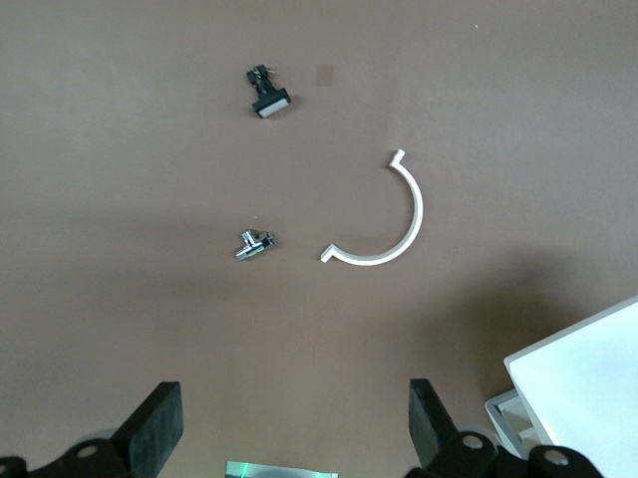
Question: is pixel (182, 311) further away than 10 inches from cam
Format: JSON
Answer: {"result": true}

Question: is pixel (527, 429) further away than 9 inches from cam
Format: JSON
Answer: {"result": true}

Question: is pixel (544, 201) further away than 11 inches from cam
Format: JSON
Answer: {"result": true}

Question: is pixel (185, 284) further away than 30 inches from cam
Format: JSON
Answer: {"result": false}

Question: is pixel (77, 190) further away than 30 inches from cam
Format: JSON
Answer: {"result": false}

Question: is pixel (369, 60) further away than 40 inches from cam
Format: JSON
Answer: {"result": false}

